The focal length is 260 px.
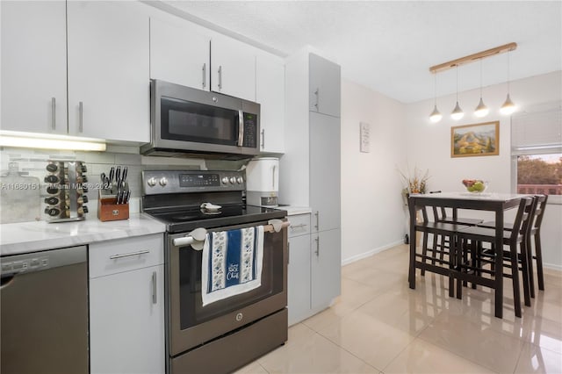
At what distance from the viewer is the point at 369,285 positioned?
2.81 m

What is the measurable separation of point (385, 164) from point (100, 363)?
4.06 m

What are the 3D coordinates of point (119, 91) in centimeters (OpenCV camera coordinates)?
(-96, -57, 153)

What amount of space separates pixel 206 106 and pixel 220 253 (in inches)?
39.2

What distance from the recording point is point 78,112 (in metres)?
1.41

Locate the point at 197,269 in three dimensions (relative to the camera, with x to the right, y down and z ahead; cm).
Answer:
(-46, 45, 141)

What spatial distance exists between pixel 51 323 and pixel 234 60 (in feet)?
6.27

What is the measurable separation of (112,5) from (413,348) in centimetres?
290

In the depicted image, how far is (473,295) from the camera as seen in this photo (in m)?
2.54

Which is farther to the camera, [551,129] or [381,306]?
[551,129]

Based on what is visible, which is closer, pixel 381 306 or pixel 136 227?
pixel 136 227

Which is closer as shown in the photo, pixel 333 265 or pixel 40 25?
pixel 40 25

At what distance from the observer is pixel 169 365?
1.36 metres

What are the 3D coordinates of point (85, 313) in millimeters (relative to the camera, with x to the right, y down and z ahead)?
(-891, 579, 1168)

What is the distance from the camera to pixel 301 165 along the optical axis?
2.17 m

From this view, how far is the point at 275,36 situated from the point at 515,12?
192 cm

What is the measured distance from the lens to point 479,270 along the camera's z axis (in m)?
2.39

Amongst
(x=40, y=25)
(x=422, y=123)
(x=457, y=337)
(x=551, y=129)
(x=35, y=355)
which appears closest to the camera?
(x=35, y=355)

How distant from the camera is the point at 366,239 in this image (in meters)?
3.83

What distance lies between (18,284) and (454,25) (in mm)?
3317

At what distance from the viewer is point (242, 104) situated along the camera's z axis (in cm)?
193

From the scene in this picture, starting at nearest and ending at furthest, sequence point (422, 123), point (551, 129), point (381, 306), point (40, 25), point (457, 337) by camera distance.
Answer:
point (40, 25)
point (457, 337)
point (381, 306)
point (551, 129)
point (422, 123)

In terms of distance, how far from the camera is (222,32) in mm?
2213
